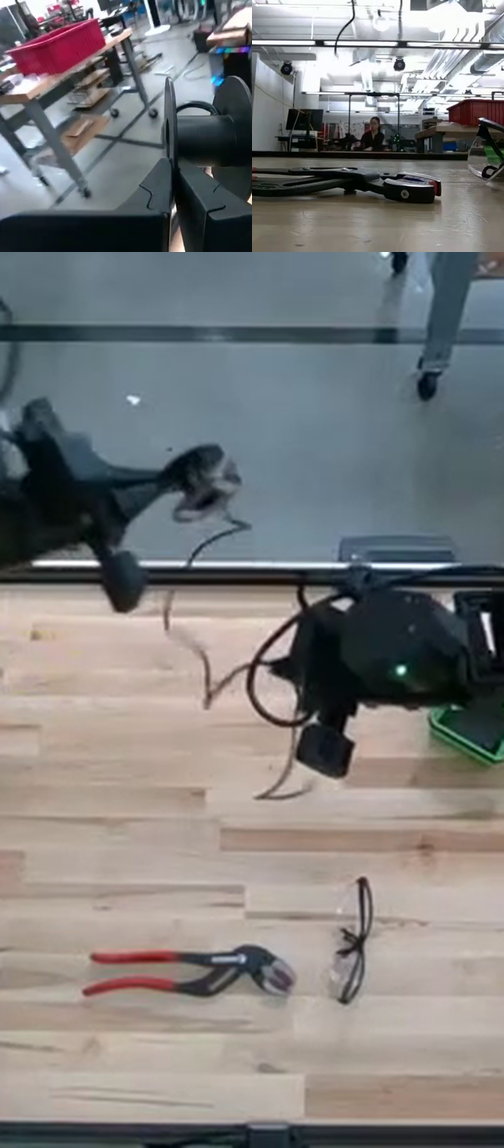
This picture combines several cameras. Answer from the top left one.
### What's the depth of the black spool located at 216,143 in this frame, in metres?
0.12m

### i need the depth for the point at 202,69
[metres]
3.19m

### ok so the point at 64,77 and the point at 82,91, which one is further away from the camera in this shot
the point at 82,91

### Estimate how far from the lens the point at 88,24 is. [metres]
1.60m

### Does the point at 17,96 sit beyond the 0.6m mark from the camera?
yes

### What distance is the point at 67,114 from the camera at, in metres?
2.27m

